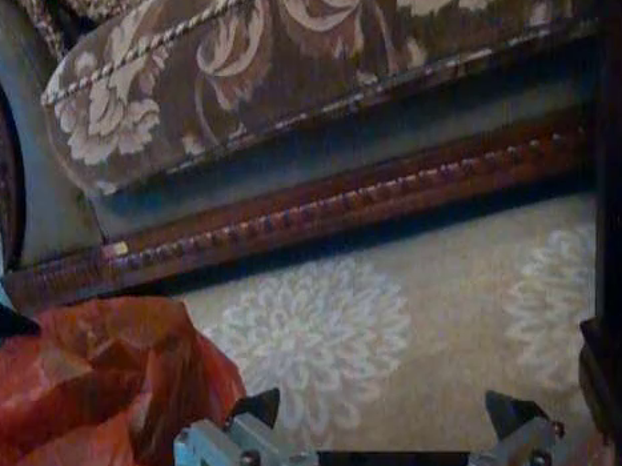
Given 0.8 meters, is the bag @ [53, 410] nearer the camera than that?
yes
Given 2 meters, is pixel [21, 204] nearer the camera than that?
yes
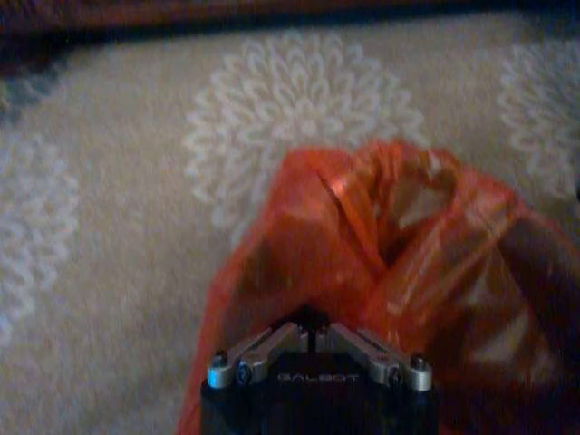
Given 0.46 meters, is pixel [110, 395] nearer the camera than that?
yes
Given 0.25 meters, is pixel [42, 381] nearer the camera than that?
no
